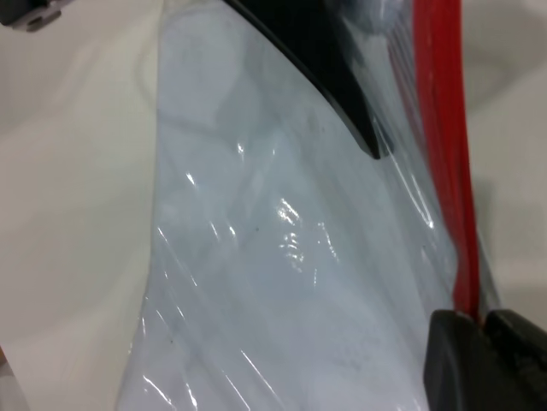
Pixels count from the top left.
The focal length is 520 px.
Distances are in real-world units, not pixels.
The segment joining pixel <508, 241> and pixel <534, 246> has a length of 1 centimeter.
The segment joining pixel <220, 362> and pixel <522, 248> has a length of 17 centimeters.
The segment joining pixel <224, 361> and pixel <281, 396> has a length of 4 centimeters.
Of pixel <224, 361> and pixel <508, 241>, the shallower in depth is pixel <508, 241>.
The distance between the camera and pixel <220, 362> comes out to 29 centimeters.
